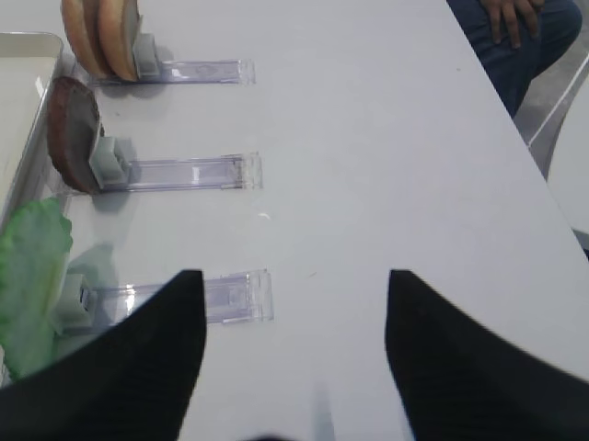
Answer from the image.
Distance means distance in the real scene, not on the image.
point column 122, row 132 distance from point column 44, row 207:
167 mm
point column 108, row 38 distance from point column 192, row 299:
386 mm
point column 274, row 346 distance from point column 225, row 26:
404 mm
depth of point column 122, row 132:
439 mm
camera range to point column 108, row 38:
415 mm
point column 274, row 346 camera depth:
322 mm
